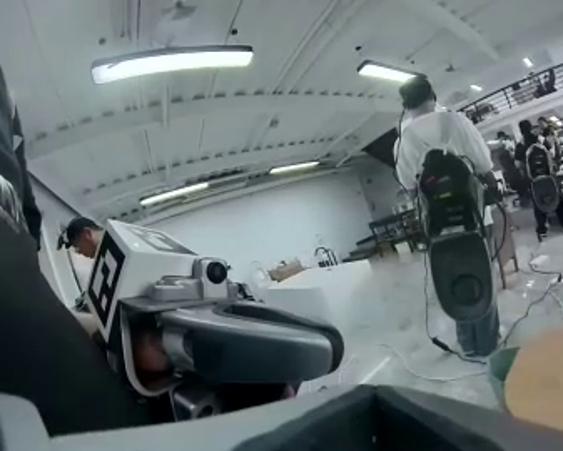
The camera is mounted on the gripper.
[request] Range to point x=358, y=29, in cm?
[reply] About 226.2 cm
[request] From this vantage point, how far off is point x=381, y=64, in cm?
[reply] About 248.2 cm
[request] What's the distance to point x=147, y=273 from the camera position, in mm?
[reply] About 172 mm
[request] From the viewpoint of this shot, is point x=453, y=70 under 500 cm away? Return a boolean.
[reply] True
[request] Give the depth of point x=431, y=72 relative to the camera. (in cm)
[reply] About 324.0 cm
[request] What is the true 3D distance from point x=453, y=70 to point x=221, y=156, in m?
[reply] About 4.195 m
